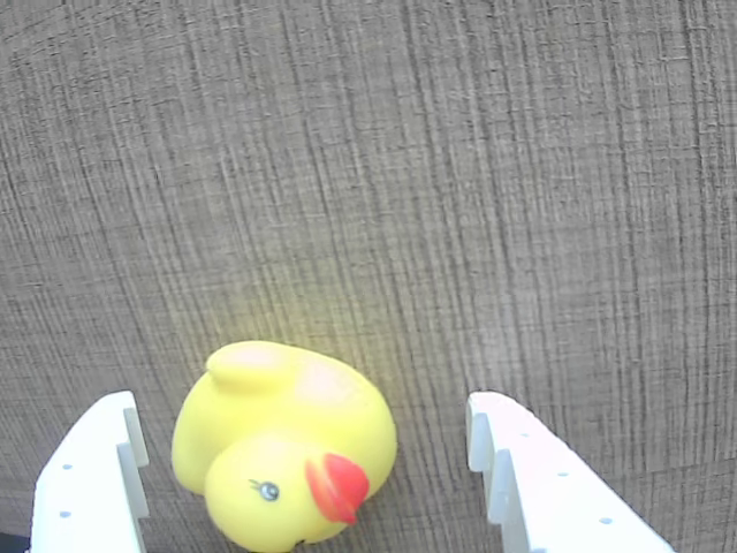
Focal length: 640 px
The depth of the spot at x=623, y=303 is 9.5 centimeters.
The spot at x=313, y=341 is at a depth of 10.2 centimeters.
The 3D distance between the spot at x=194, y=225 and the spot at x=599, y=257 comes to 6.4 centimeters.
